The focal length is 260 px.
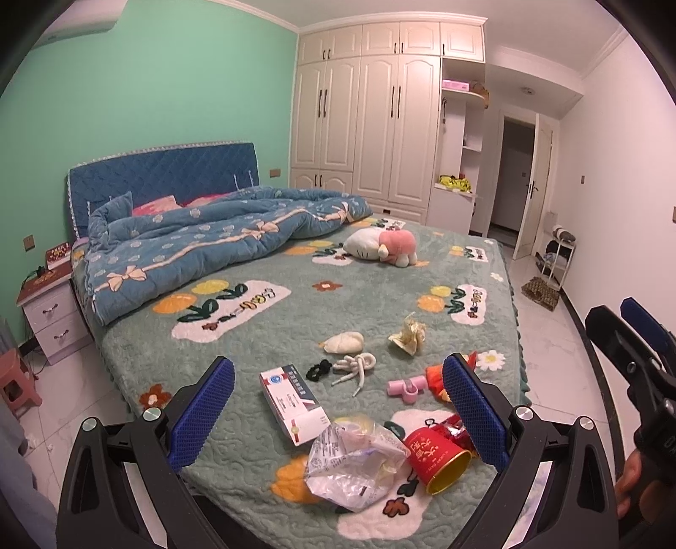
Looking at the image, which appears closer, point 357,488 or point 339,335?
point 357,488

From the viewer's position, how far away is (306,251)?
1.064 metres

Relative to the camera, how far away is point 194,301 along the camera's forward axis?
653 mm

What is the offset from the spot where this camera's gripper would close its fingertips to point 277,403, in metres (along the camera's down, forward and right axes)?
(0.130, 0.215, -0.086)

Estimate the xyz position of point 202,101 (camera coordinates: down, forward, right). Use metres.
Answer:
(-1.588, 1.536, -1.131)

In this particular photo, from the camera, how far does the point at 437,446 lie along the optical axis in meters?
0.261

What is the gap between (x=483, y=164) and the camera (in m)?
3.047

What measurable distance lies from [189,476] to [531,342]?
185.7cm

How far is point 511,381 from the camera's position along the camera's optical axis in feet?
1.354

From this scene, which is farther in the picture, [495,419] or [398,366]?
[398,366]

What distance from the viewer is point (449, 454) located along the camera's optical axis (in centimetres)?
24.1

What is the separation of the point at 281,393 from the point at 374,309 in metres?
0.371

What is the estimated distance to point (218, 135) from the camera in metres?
1.833

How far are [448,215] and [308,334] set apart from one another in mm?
2085

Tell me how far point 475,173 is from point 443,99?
0.891 metres

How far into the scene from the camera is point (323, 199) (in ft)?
5.419

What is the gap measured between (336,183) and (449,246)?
5.737 feet

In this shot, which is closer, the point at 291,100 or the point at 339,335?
the point at 339,335

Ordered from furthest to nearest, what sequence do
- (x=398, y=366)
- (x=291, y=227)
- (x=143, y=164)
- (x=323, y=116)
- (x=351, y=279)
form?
1. (x=323, y=116)
2. (x=143, y=164)
3. (x=291, y=227)
4. (x=351, y=279)
5. (x=398, y=366)

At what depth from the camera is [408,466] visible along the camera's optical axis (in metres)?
0.295

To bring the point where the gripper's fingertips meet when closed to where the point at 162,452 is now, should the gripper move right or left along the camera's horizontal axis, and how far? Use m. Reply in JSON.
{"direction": "left", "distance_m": 0.050}

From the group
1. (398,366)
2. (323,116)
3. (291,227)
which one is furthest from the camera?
(323,116)

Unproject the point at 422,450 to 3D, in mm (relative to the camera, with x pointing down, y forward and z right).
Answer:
(200, 267, 106)

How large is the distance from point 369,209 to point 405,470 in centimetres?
156.8

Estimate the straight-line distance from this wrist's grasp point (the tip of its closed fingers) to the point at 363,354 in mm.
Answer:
365

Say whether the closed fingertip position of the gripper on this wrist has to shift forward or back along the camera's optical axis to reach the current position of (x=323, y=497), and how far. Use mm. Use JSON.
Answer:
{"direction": "forward", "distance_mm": 102}

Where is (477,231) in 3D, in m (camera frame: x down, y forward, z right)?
(-0.907, 3.503, 2.150)
